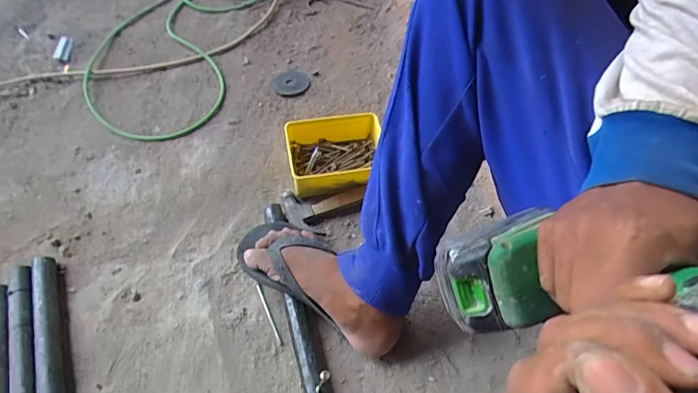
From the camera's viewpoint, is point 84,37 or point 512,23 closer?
point 512,23

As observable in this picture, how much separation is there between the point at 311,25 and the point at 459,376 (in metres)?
0.781

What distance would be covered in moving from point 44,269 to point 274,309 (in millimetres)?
338

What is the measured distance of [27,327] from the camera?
57.8 cm

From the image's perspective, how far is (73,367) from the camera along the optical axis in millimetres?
580

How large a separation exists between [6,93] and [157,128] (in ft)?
1.097

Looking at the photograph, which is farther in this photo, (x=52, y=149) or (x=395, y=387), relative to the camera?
(x=52, y=149)

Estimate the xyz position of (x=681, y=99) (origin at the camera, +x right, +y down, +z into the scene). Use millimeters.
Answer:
(226, -66, 293)

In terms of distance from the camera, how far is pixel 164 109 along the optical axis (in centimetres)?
82.3

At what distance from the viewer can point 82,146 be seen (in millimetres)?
777

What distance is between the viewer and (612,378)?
0.479 feet

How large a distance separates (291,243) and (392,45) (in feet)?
1.706

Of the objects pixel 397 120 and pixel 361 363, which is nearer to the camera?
pixel 397 120

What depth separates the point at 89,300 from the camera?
62.7 centimetres

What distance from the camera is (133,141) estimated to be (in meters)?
0.783

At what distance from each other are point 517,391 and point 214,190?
0.632 metres

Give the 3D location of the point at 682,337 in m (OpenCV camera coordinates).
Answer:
(0.126, 0.053, 0.163)

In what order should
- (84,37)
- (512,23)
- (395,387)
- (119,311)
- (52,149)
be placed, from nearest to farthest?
(512,23) < (395,387) < (119,311) < (52,149) < (84,37)

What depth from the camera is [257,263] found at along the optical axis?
23.10 inches

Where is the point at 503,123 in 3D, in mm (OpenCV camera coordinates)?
(143, -68, 398)

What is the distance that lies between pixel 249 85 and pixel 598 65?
653 millimetres

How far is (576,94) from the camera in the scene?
36.0 cm

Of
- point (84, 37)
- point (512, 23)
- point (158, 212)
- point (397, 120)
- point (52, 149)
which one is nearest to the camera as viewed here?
point (512, 23)
